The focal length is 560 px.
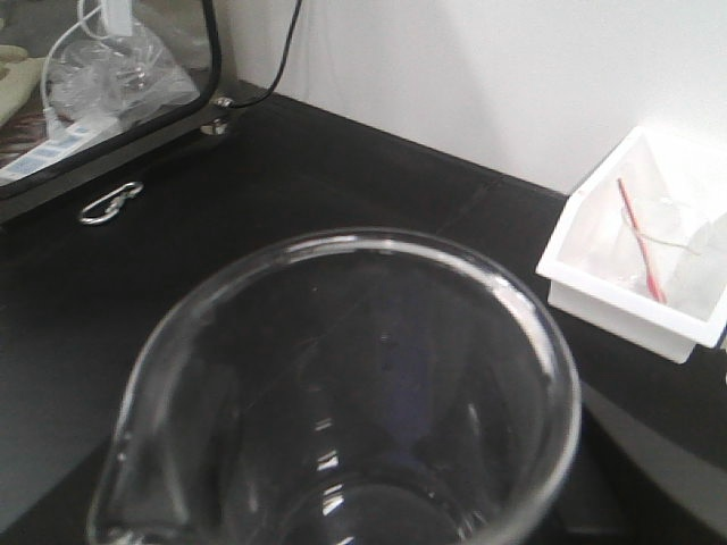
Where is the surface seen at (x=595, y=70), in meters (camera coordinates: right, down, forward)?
(0.256, -0.200, 0.621)

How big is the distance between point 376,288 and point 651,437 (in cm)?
5.3

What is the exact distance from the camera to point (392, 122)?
0.84m

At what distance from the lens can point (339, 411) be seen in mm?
115

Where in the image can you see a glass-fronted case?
(115, 68)

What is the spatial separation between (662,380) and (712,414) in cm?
4.4

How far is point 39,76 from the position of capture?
0.72m

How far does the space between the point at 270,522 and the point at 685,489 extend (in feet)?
0.24

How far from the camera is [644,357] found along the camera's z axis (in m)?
0.52

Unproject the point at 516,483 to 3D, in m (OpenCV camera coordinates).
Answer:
(0.025, 0.037, 0.091)

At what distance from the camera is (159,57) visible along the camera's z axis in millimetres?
825

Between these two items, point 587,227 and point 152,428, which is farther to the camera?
point 587,227

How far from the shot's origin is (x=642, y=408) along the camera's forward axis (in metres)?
0.47

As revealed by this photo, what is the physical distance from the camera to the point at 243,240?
65.6cm

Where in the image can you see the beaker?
(342, 386)

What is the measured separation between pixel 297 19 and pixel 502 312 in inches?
33.20

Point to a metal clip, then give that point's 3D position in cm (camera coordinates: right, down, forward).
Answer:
[110,202], at (-31.3, -6.3, 70.1)

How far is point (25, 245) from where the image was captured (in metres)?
0.65

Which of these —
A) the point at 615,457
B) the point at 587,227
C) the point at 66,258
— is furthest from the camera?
the point at 66,258

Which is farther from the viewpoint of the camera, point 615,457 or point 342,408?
point 342,408
